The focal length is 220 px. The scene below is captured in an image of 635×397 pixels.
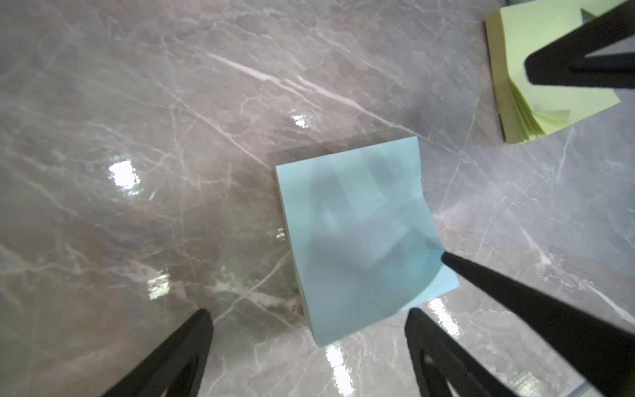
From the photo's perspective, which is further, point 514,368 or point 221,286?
point 514,368

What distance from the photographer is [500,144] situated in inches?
5.89

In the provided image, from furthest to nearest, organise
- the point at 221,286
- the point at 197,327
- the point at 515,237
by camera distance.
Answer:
the point at 515,237 → the point at 221,286 → the point at 197,327

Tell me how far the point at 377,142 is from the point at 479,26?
0.100 meters

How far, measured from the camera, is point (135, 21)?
0.091 meters

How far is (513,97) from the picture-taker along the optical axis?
0.137m

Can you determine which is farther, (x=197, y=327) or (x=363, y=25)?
(x=363, y=25)

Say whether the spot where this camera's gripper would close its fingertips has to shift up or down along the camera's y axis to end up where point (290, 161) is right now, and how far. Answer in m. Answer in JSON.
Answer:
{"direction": "up", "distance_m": 0.066}

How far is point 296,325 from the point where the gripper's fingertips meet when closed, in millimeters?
28

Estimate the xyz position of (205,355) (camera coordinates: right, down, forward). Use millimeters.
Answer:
(-41, 59, 88)

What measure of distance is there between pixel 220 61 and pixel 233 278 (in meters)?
0.094

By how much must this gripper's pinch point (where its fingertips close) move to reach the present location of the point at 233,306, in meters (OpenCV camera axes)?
(-0.038, 0.001, 0.013)

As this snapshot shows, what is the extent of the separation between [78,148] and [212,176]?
0.050 m

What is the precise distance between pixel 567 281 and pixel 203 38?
296 millimetres

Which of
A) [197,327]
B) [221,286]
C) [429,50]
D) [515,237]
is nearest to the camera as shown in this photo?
[197,327]

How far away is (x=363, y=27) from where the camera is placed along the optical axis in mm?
118

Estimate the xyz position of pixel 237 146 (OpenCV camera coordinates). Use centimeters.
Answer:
(-3.4, -2.1, 10.4)

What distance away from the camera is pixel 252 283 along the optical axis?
0.110m

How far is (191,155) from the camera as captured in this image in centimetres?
9.9

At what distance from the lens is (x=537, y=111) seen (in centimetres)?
13.1

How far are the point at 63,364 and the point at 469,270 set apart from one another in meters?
0.166

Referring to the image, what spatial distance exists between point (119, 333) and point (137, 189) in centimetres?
6.0

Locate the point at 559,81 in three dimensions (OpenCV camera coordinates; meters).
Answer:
(0.110, -0.046, 0.097)

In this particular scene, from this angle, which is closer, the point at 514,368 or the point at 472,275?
the point at 472,275

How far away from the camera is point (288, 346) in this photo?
0.118 meters

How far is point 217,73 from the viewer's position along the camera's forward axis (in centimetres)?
10.0

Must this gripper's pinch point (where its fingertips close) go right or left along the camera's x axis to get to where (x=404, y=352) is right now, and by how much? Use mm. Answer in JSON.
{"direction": "right", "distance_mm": 59}
